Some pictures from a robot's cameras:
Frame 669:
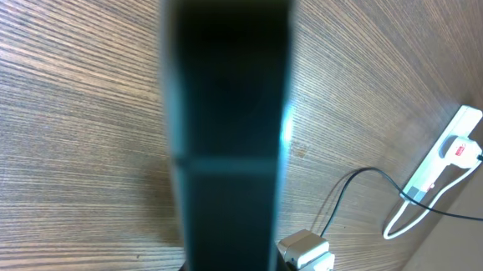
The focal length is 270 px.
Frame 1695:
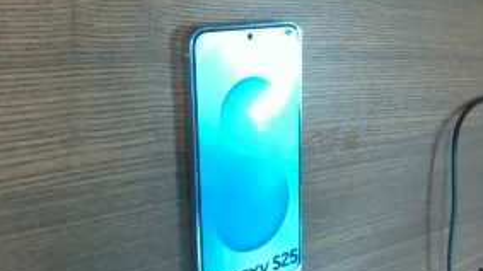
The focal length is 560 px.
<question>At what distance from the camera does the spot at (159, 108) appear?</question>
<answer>~26.0 centimeters</answer>
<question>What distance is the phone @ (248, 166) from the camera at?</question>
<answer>~28.9 centimeters</answer>
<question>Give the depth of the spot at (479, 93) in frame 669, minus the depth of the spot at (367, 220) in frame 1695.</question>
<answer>13.2 centimeters</answer>
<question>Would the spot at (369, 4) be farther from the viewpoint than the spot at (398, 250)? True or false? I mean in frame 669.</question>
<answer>False</answer>
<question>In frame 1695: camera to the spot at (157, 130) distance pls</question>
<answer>~26.2 centimeters</answer>
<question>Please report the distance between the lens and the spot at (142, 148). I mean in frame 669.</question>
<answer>~20.1 centimeters</answer>
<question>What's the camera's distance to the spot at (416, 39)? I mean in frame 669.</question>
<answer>~32.3 centimeters</answer>
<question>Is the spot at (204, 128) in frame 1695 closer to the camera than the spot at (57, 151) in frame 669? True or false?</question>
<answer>False</answer>
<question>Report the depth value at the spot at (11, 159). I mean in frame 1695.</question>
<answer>~22.1 centimeters</answer>
